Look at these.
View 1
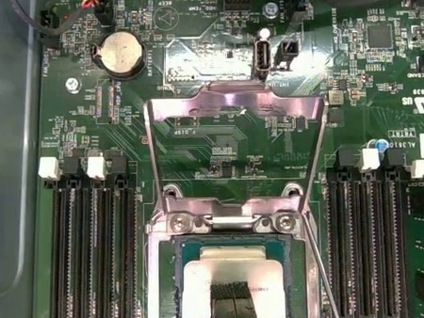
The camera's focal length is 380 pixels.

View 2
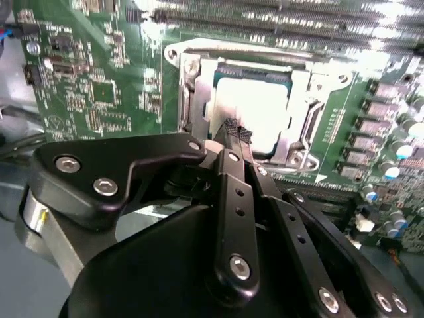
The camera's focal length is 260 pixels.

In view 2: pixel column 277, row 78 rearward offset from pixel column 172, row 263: 77 mm.
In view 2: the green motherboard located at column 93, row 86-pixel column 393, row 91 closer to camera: Pixel column 393, row 91.
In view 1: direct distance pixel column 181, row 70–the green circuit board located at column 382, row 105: 96 mm.
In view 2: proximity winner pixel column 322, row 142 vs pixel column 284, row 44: Pixel column 284, row 44.
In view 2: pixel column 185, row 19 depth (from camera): 136 mm.
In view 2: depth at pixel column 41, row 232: 74 mm.
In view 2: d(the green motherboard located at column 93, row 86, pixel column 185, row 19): 73 mm.
